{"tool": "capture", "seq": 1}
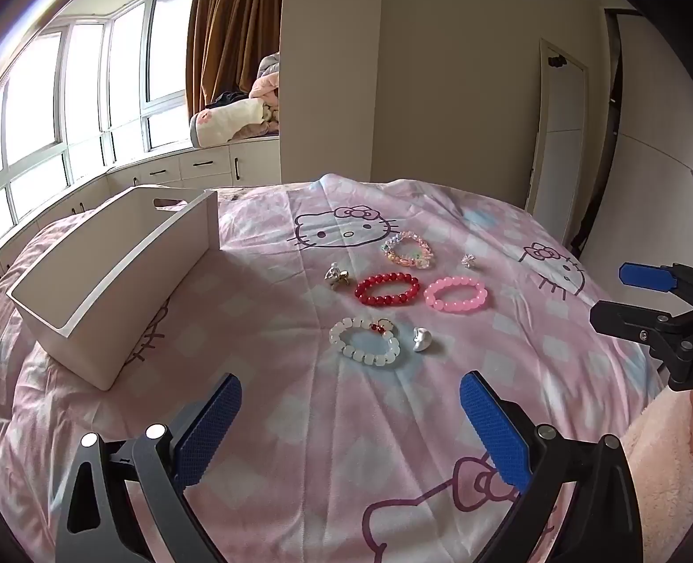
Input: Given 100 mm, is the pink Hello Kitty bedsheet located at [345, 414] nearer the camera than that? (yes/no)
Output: No
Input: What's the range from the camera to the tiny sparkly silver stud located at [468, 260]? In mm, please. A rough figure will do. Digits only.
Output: 357
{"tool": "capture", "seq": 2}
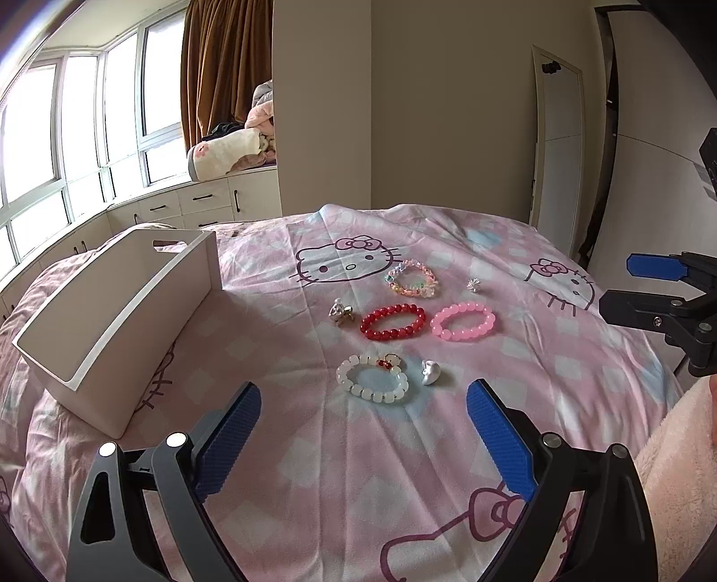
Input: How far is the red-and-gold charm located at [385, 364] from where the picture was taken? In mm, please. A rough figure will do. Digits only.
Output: 274
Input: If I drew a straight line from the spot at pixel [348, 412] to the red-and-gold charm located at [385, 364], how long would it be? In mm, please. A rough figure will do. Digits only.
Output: 66
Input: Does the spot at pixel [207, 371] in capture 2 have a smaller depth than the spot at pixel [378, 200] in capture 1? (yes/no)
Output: Yes
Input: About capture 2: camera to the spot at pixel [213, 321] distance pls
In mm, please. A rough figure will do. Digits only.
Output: 329
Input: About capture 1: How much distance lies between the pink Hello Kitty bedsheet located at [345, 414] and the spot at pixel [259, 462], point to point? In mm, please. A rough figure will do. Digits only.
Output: 79
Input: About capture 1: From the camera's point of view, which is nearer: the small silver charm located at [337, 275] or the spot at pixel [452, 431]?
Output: spot at pixel [452, 431]
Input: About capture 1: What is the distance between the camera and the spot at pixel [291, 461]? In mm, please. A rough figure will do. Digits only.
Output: 162
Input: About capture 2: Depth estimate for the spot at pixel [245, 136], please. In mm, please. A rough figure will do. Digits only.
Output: 1144
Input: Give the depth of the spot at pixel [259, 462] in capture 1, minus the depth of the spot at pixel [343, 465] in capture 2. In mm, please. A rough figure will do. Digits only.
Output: -30
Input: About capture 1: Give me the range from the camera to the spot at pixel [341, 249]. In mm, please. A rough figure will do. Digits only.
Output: 383
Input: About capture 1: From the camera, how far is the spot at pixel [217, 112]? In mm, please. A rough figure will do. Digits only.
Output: 1164
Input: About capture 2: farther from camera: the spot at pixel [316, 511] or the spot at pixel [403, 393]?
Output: spot at pixel [403, 393]
